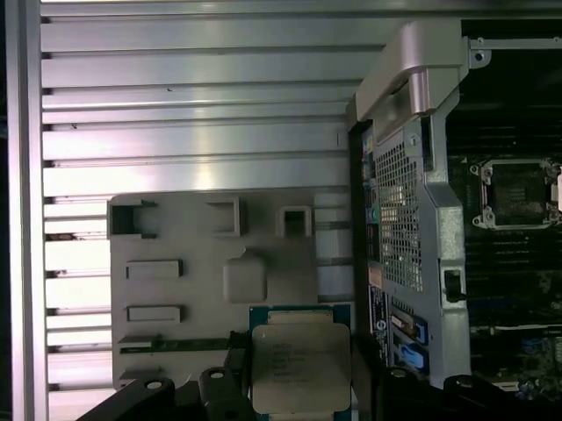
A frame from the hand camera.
What's the depth to the spot at (306, 172)? Roughly is fine.
Answer:
38 centimeters
What is the depth value of the spot at (507, 268)? Roughly is fine.
Answer:
37 centimeters
how much deeper in the frame is the spot at (24, 88) than the cpu near (299, 369)
Roughly is fine.
Answer:
23 centimeters
How far into the scene is the spot at (326, 335), counting from the camera? Roughly is fine.
Answer:
14 centimeters
